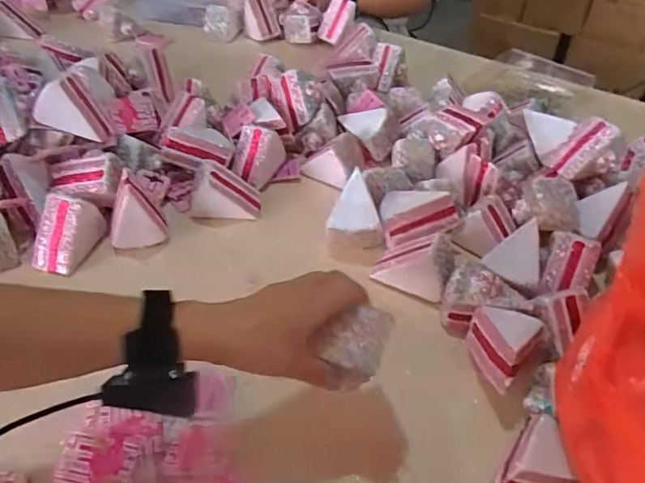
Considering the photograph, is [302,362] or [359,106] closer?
[302,362]

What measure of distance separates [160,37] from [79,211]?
71.5 cm

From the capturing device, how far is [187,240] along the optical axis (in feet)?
2.378

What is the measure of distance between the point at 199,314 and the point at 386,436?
21.7 cm

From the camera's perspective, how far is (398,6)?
137.4 centimetres

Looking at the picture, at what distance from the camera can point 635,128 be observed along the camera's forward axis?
1011 mm

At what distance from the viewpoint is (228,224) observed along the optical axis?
733 millimetres

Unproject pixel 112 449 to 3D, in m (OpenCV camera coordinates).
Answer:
(-0.188, 0.186, 0.484)

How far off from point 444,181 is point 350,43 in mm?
543

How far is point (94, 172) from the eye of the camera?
69.5cm

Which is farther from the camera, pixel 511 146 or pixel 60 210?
pixel 511 146

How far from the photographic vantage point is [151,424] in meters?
0.514

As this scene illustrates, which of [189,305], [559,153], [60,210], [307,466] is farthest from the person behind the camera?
[559,153]

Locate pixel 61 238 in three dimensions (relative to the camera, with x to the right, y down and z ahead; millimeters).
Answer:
(-327, -4, 679)

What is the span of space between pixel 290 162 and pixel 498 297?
0.387 meters

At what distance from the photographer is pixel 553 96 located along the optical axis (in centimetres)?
103.9

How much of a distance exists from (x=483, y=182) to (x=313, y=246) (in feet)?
0.782

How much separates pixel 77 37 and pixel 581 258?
1192 millimetres

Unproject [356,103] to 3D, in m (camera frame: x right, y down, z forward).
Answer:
(0.055, -0.227, 0.888)

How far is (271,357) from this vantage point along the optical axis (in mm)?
423

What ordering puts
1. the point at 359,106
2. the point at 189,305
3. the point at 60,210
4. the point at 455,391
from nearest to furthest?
the point at 189,305, the point at 455,391, the point at 60,210, the point at 359,106

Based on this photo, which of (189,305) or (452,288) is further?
(452,288)

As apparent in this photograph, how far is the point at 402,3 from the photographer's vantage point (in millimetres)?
1357
